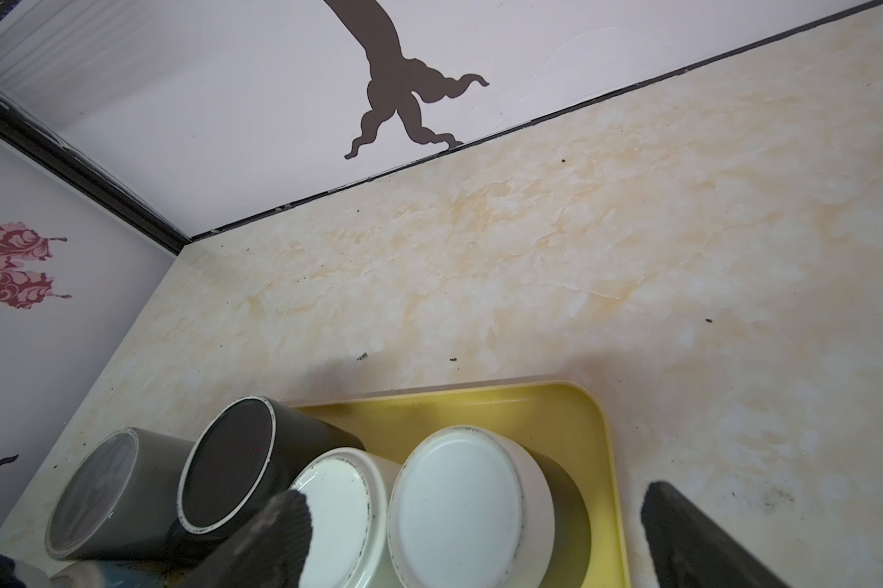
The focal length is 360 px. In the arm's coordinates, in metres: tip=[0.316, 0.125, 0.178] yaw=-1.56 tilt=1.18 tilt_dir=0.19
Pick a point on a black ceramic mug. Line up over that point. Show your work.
Black ceramic mug: pixel (258, 443)
Spot straight below the gripper: (539, 538)
Gap right in the image: about -0.176 m
Gap up in the image: about 0.058 m
Image right, in the arm's axes = (cos(yaw), sin(yaw)) = (cos(-1.56), sin(-1.56)) = (0.011, -1.000)
Image up, in the arm's axes = (-sin(yaw), cos(yaw)) = (1.000, 0.011)
Move = gap right * image right + gap up * image up = -0.176 * (0.011, -1.000) + 0.058 * (1.000, 0.011) = (0.056, 0.177) m
Goal = tip + move = (0.316, 0.125) + (0.056, 0.177) = (0.372, 0.302) m
Length of the move = sqrt(0.056^2 + 0.177^2) = 0.186 m
Lined up to begin with (within 0.02 m)? 0.186 >= 0.02, so no
